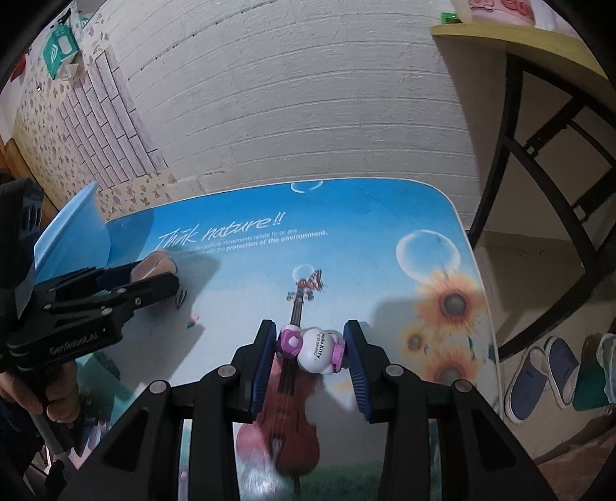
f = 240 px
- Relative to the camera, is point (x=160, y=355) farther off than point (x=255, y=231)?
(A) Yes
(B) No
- (B) No
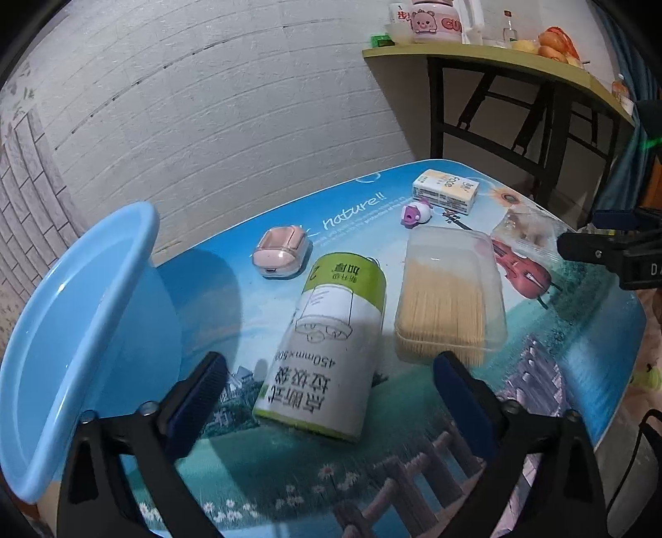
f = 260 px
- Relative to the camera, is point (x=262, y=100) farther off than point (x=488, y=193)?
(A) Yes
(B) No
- (A) Yes
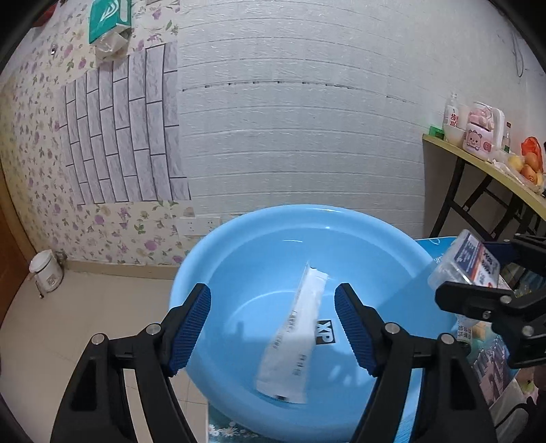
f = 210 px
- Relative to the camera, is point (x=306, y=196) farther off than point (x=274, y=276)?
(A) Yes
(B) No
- (A) Yes
